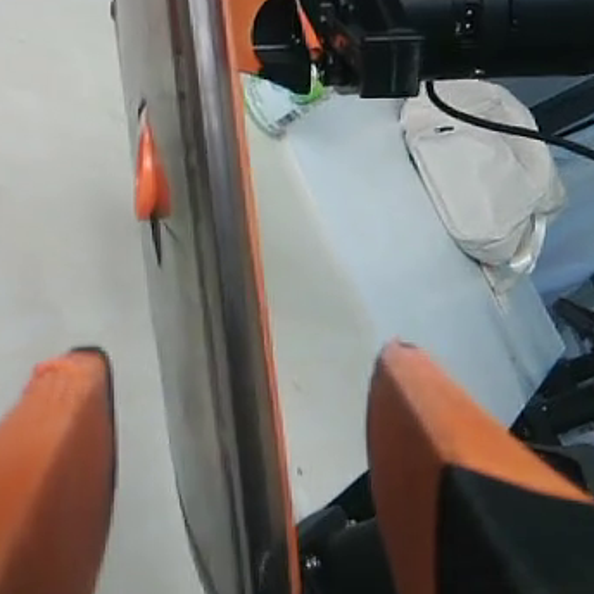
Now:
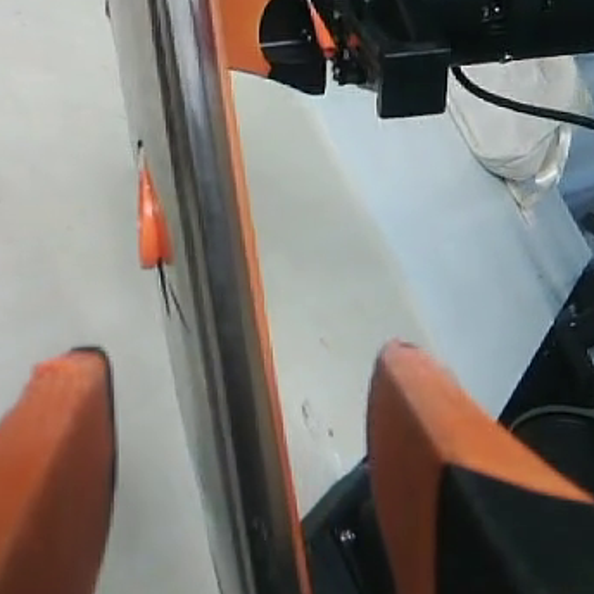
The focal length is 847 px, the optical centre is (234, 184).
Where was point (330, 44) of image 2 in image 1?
[316, 44]
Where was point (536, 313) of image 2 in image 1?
[508, 393]
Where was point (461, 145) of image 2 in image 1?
[438, 225]
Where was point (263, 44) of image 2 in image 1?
[255, 46]
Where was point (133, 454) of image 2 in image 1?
hidden
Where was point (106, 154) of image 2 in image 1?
[95, 178]
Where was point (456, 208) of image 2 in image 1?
[432, 282]
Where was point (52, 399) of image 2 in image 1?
on the gripper
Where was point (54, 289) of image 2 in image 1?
[38, 292]
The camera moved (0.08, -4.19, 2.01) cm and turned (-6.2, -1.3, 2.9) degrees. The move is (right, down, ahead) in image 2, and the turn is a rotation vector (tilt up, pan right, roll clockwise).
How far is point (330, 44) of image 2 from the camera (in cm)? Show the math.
Match in image 1: (316, 44)
Lens distortion: small
Corrected for the turn = (316, 44) rotated by (6.2, 1.3, -2.9) degrees = (328, -57)
Shift in y = -57 - 44 = -101 px
Pixels from centre = -57 - 184 = -241 px
Depth = (focal length · move down - pixels from centre · move ahead) / shift = (847 · (-4.19) - (-241) · 2.01) / (-101) = (-3548.93 - (-484.41)) / (-101) = -3064.52 / (-101) = 30.3 cm
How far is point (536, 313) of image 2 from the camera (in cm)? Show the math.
Match in image 1: (508, 393)
Lens distortion: small
Corrected for the turn = (508, 393) rotated by (6.2, 1.3, -2.9) degrees = (532, 285)
Shift in y = 285 - 313 = -28 px
Pixels from centre = 285 - 184 = 101 px
Depth = (focal length · move down - pixels from centre · move ahead) / shift = (847 · (-4.19) - 101 · 2.01) / (-28) = (-3548.93 - 203.01) / (-28) = -3751.94 / (-28) = 134.0 cm
